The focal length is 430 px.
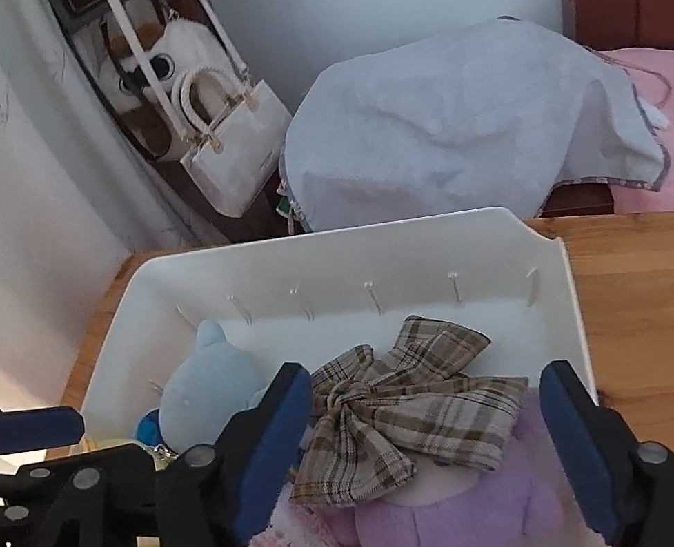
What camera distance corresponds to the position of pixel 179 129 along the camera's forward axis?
0.59m

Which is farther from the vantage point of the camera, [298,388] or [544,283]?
[544,283]

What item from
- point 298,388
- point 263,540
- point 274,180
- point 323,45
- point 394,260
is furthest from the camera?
point 323,45

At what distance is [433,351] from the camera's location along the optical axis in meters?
0.26

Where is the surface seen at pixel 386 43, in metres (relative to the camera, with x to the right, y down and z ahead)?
(0.089, -0.505, 0.835)

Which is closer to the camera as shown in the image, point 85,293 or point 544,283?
point 544,283

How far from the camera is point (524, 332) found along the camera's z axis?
0.27 meters

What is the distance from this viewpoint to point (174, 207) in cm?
75.3

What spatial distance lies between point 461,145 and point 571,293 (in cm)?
42.3

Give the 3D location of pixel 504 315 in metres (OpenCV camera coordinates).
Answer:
(0.115, 0.030, 0.278)

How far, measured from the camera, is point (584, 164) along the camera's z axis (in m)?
0.50

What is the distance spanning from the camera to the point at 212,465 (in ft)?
0.25

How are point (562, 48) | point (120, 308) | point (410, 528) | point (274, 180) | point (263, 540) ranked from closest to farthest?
point (410, 528), point (263, 540), point (120, 308), point (562, 48), point (274, 180)

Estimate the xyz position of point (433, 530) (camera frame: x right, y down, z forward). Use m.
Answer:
(0.036, 0.112, 0.158)

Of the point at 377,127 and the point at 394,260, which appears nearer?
the point at 394,260

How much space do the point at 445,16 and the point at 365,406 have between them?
33.13 inches

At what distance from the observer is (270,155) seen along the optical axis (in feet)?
2.29

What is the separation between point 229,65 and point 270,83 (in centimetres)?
35.4

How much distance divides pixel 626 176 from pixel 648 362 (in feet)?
1.20

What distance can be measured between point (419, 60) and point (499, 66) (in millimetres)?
136

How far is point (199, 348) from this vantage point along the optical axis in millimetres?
288

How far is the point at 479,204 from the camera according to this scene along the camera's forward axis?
552 mm

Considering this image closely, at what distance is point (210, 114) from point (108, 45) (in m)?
0.24
